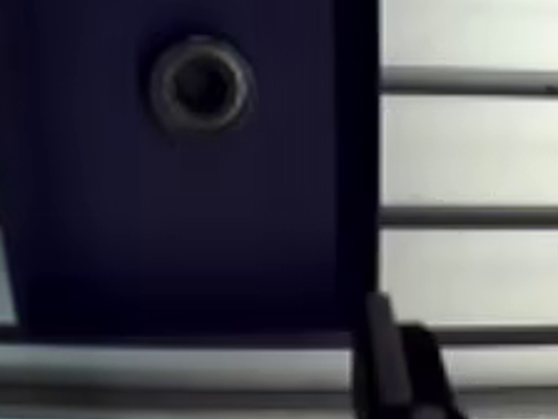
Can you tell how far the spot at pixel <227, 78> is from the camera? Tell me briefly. The camera sees the spot at pixel <227, 78> at a depth of 0.310m.
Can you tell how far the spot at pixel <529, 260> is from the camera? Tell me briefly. The camera sees the spot at pixel <529, 260> at a depth of 0.349m.
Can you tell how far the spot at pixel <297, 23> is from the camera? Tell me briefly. The camera sees the spot at pixel <297, 23> at a depth of 0.308m.
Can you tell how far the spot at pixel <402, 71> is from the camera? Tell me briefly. The camera sees the spot at pixel <402, 71> at a depth of 0.327m.
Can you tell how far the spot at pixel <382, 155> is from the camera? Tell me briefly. The camera sees the spot at pixel <382, 155> at a depth of 0.301m.
